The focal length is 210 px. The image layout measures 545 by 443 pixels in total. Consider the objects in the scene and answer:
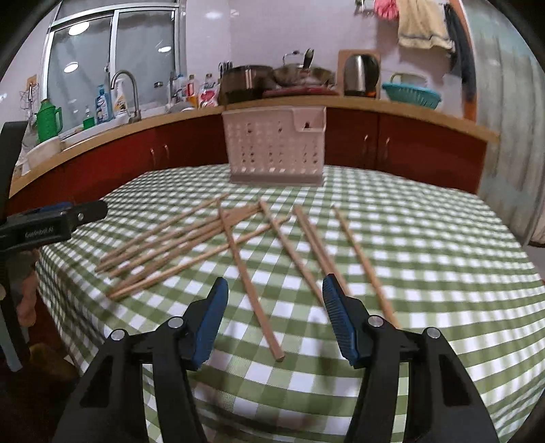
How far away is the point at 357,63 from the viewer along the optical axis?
609mm

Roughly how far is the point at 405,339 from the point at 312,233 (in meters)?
0.19

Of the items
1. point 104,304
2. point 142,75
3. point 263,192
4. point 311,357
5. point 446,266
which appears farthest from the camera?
point 142,75

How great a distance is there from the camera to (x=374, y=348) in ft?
0.20

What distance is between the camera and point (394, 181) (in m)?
0.40

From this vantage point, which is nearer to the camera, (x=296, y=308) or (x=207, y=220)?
(x=296, y=308)

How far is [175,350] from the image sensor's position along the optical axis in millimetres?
61

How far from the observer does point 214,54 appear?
1.18m

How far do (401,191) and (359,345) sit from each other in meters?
0.38

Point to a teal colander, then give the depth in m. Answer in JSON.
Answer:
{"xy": [410, 94], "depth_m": 0.586}

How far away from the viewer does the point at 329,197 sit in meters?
0.33

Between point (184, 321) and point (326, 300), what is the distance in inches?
3.01

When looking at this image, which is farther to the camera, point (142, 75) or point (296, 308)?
point (142, 75)

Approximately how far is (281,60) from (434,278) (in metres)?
1.54

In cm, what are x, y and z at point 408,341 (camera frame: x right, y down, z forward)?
(5.6, 4.6, 6.5)

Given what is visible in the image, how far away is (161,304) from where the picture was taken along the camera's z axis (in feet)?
0.54

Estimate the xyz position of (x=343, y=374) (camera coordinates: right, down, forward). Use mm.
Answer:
(46, 95, 109)

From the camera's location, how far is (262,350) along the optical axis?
13.1cm
